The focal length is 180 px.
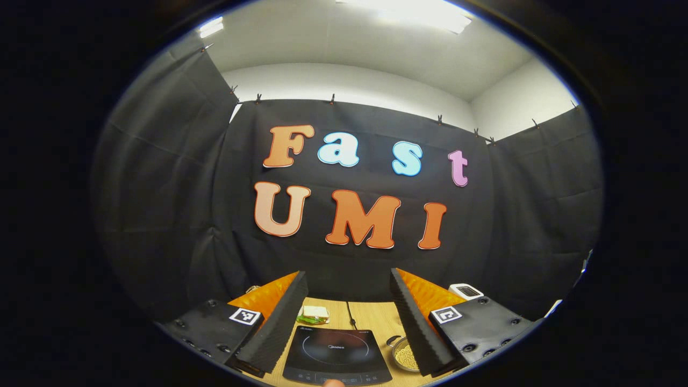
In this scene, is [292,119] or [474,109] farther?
[474,109]

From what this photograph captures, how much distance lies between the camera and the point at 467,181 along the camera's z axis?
3.052 feet

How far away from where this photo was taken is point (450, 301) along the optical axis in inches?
2.81

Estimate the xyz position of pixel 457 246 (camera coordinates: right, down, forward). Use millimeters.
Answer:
(705, 364, 836)

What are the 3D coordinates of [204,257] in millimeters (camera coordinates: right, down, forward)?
(-723, 373, 628)

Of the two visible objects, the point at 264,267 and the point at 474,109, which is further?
the point at 474,109

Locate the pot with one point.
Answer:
[406, 355]

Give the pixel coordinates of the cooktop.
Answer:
(337, 353)

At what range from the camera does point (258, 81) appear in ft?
5.327

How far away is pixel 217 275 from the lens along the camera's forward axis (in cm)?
66.8

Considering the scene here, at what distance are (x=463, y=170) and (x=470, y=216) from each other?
1.159 ft

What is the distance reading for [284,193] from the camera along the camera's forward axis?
2.815 ft

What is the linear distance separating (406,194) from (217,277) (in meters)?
1.184

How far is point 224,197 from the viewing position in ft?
2.674

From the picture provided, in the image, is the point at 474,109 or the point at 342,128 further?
the point at 474,109

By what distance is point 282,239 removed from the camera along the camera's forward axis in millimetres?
831

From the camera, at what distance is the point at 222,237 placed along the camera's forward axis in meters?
0.761

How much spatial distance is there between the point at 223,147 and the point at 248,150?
17.9 cm

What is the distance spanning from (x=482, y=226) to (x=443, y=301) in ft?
3.960
